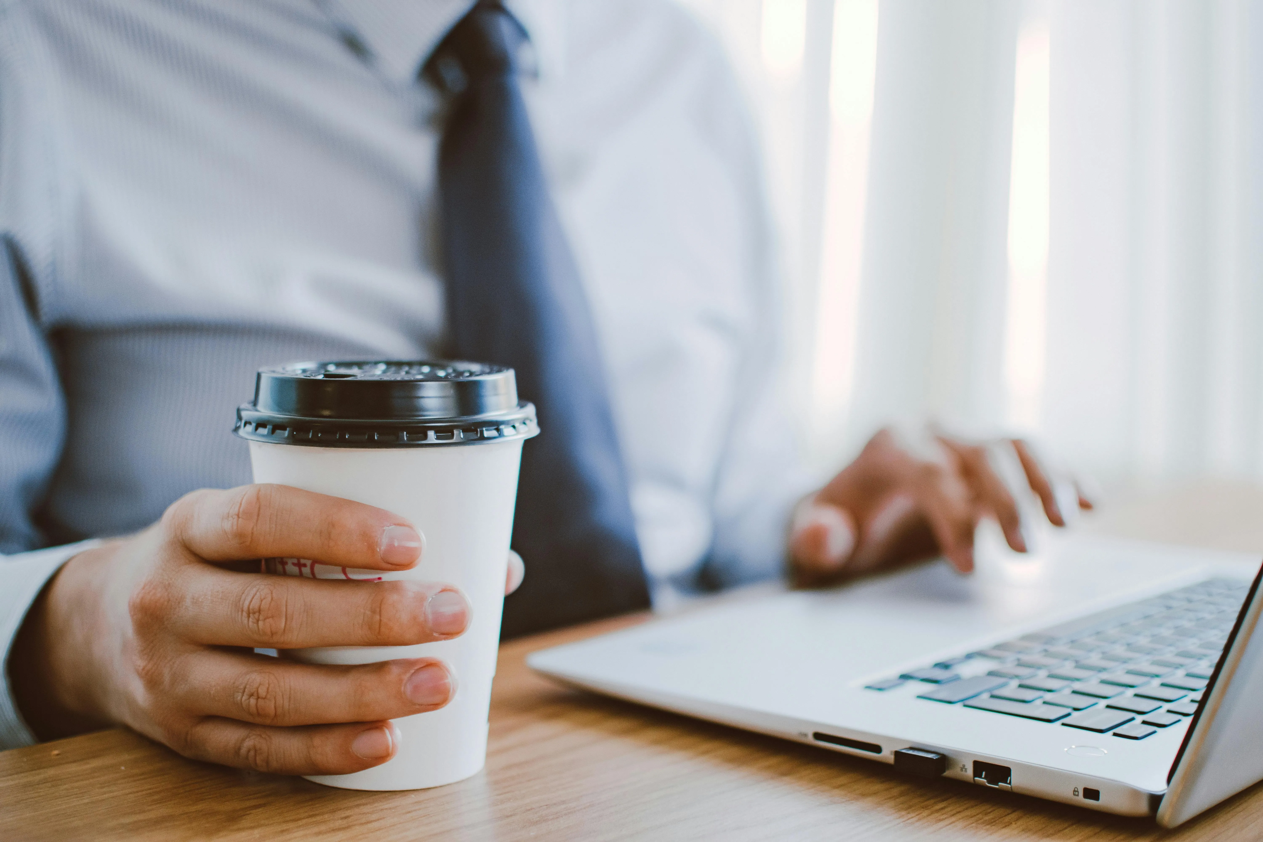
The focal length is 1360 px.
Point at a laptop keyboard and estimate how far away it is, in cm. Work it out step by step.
Location: (1095, 667)
Opposite edges: (871, 689), (1231, 629)
Apparent size = √((1231 − 871)² + (689 − 629)²) = 365 px
Real size ≈ 13.8 cm
Distance = focal length × real size / apparent size = 1360 × 13.8 / 365 = 51.4 cm
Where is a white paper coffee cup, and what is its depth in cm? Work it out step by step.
Location: (422, 487)
Opposite edges: (376, 363), (460, 779)
Apparent size = √((460 − 376)² + (779 − 363)²) = 424 px
Real size ≈ 13.2 cm
Distance = focal length × real size / apparent size = 1360 × 13.2 / 424 = 42.3 cm
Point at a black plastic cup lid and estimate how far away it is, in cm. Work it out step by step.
Location: (385, 405)
Opposite edges: (239, 408), (532, 405)
Apparent size = √((532 − 239)² + (408 − 405)²) = 293 px
Real size ≈ 8.9 cm
Distance = focal length × real size / apparent size = 1360 × 8.9 / 293 = 41.3 cm
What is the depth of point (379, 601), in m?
0.412
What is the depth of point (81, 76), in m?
0.732
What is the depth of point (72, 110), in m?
0.723
